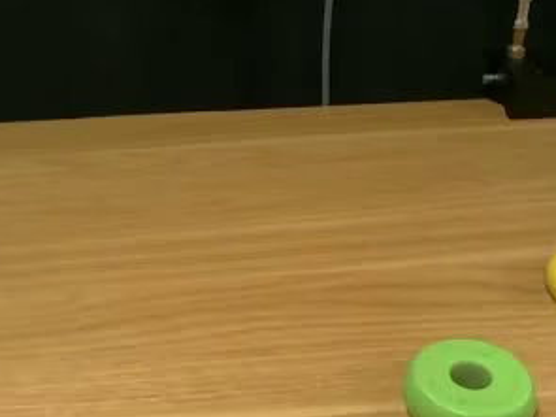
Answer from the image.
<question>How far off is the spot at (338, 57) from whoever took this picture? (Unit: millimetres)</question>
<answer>692 mm</answer>
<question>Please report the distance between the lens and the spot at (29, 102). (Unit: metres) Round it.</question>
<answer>0.68 m</answer>
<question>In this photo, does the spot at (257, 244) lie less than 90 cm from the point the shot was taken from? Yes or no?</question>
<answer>yes</answer>
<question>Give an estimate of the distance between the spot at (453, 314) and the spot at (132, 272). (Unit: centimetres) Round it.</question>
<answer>17 cm</answer>
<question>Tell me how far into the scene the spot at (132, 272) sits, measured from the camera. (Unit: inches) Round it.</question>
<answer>16 in</answer>
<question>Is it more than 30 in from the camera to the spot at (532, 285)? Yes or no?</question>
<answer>no</answer>
